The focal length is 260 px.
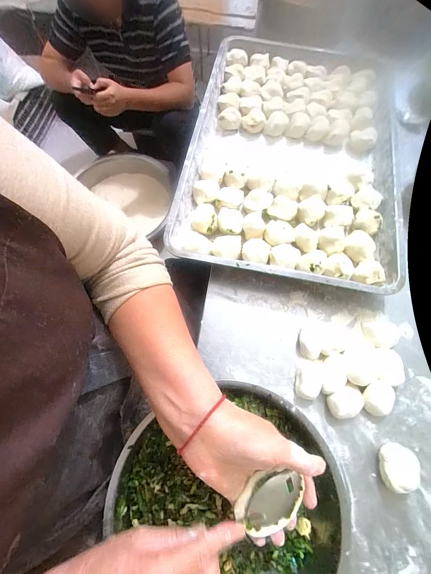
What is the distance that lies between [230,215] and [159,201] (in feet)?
3.588

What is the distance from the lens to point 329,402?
379 mm

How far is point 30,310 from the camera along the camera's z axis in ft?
0.501

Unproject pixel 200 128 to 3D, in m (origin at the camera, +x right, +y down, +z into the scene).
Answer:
(-0.029, -0.320, 0.525)

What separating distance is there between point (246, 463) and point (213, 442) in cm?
3.5

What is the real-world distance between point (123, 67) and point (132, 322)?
4.405 feet

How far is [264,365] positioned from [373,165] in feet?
1.473

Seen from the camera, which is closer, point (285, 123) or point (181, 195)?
point (181, 195)

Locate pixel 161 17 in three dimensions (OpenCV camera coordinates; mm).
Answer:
(-188, -942, 907)

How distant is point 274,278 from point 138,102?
908 millimetres

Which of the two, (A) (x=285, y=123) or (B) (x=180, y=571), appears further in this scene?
(A) (x=285, y=123)

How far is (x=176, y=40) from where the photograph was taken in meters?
0.974

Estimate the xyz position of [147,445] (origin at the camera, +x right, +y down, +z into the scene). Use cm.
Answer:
(-8.4, 19.6, 32.3)

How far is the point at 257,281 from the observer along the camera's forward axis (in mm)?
452

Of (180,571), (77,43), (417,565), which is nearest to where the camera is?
(180,571)

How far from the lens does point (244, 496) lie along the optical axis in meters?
0.246

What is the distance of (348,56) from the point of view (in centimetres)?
61.1

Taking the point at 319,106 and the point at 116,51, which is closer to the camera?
the point at 319,106

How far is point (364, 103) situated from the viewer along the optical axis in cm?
56.4

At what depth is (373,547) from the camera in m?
0.334

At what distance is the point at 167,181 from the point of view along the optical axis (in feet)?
4.488

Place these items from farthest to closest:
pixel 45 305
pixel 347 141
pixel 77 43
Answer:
1. pixel 77 43
2. pixel 347 141
3. pixel 45 305

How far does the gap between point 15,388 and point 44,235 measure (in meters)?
0.097
